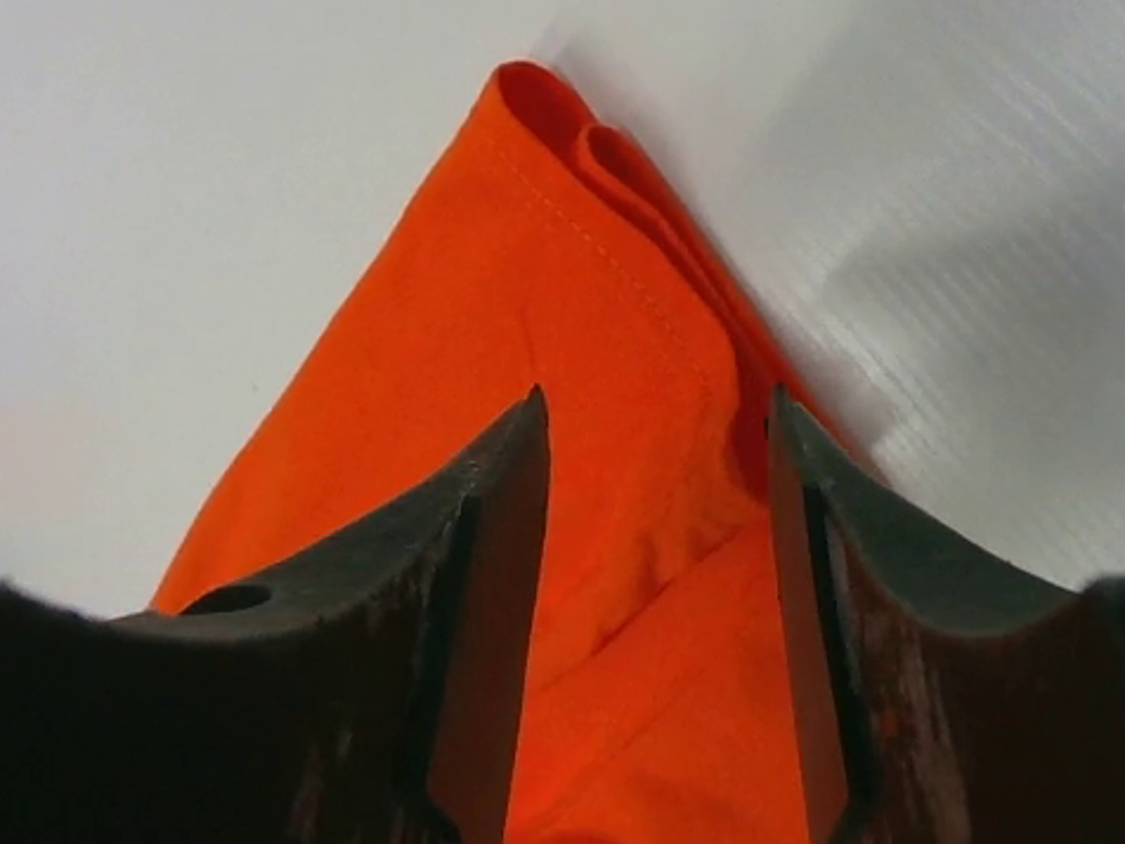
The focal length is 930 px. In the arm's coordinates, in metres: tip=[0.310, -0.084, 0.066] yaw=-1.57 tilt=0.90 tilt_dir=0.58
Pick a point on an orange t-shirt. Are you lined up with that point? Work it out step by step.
Orange t-shirt: at (542, 261)
Spot straight below the gripper: (804, 366)
Offset right in the image ~ -0.066 m
Offset up in the image ~ 0.019 m
Image right, in the arm's axes = (cos(yaw), sin(yaw)) = (cos(-1.57), sin(-1.57)) = (0.001, -1.000)
Image up, in the arm's axes = (-sin(yaw), cos(yaw)) = (1.000, 0.001)
Move = offset right * image right + offset up * image up = -0.066 * (0.001, -1.000) + 0.019 * (1.000, 0.001) = (0.019, 0.066) m
New position = tip + move = (0.310, -0.084) + (0.019, 0.066) = (0.329, -0.018) m
Distance to move = sqrt(0.019**2 + 0.066**2) = 0.069 m
Lined up (within 0.02 m)? 0.069 >= 0.02, so no
